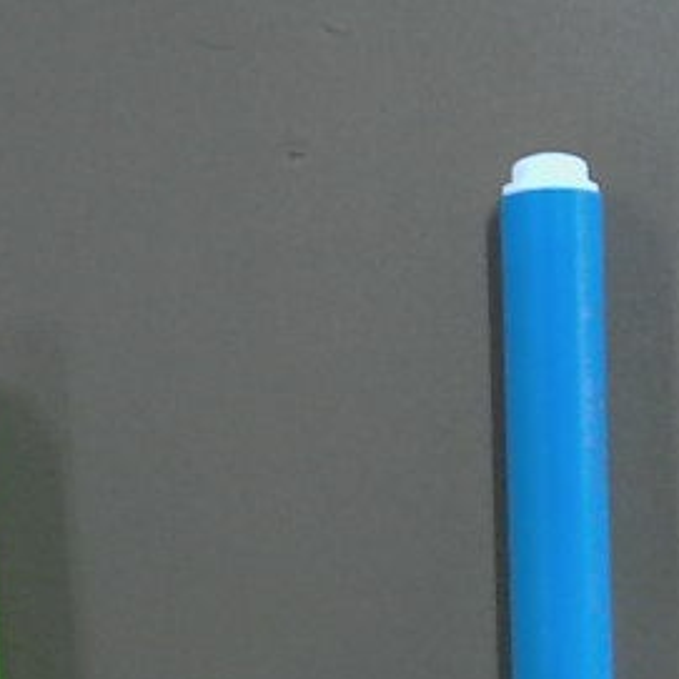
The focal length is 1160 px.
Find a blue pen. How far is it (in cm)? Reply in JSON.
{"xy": [554, 331], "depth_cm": 17.2}
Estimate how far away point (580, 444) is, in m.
0.173
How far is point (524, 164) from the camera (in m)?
0.177
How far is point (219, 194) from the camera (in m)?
0.187
